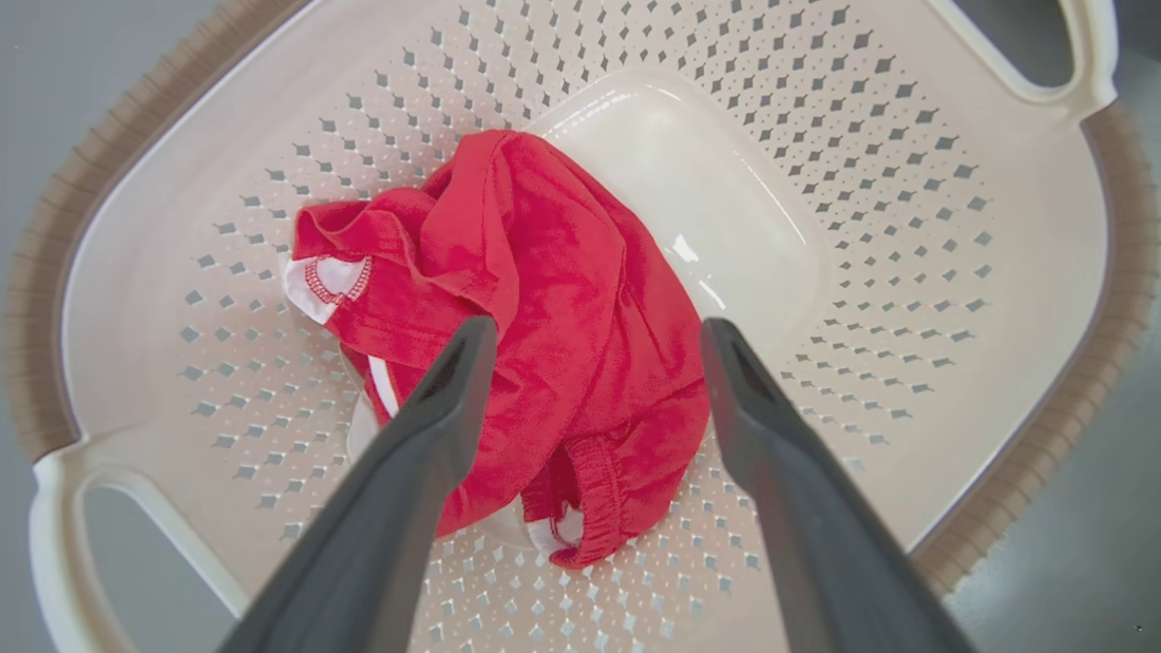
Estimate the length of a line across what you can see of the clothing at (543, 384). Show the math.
Actual span ≈ 17.3 cm
Edge pixels: (422, 189), (637, 534)
Apparent span = √((637 − 422)² + (534 − 189)²) = 407 px
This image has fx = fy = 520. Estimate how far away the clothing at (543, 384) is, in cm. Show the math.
Distance = focal length × actual span ÷ apparent span = 520 × 17.3 ÷ 407 = 22.1 cm
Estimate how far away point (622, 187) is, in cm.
27.7
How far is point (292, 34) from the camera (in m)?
0.149
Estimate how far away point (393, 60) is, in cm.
18.5
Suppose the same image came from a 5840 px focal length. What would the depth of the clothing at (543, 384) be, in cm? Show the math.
Distance = focal length × actual span ÷ apparent span = 5840 × 17.3 ÷ 407 = 248.2 cm
